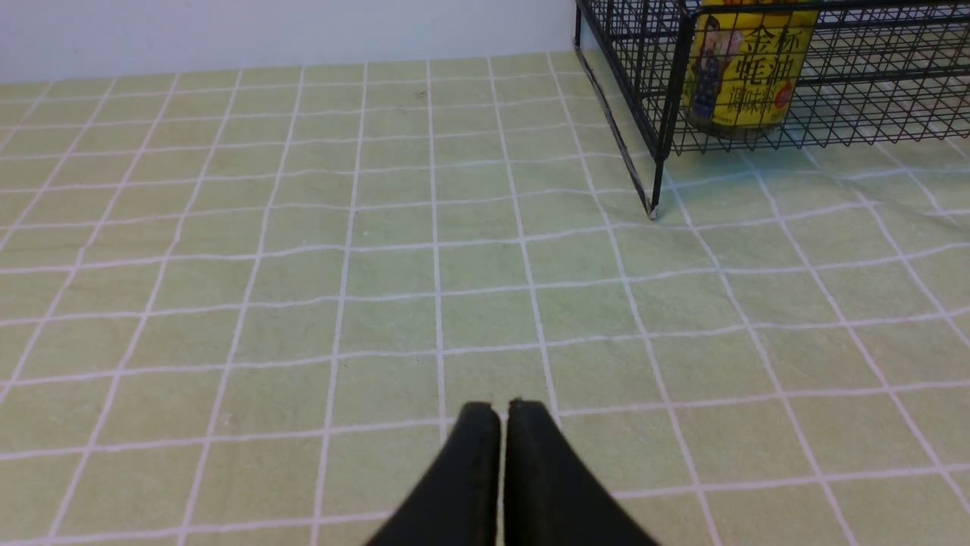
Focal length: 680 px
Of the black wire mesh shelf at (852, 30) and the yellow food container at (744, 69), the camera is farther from the black wire mesh shelf.
